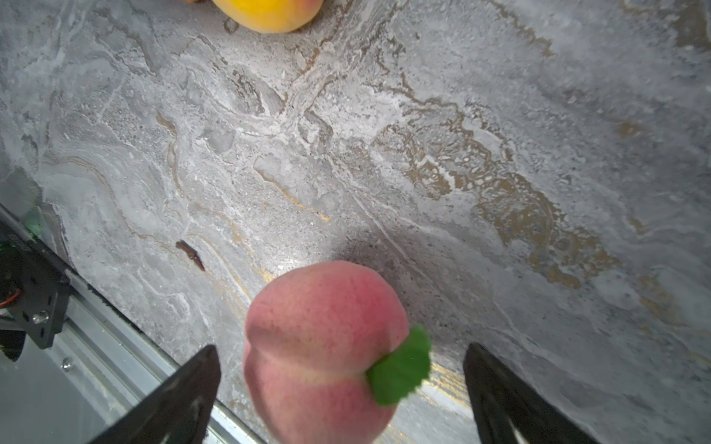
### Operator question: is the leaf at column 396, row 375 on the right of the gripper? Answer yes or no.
yes

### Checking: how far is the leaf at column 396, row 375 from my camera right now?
~7.3 centimetres

